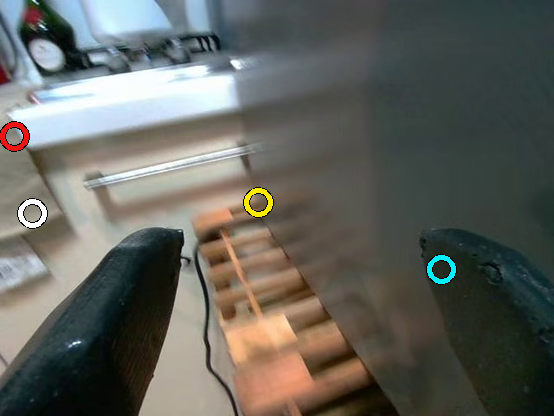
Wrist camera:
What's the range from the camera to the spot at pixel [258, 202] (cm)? 48.2 cm
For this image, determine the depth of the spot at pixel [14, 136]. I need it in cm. 36.6 cm
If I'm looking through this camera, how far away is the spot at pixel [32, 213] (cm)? 40.6 cm
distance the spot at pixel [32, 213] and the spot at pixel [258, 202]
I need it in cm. 27.0 cm
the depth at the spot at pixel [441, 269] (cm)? 9.2 cm
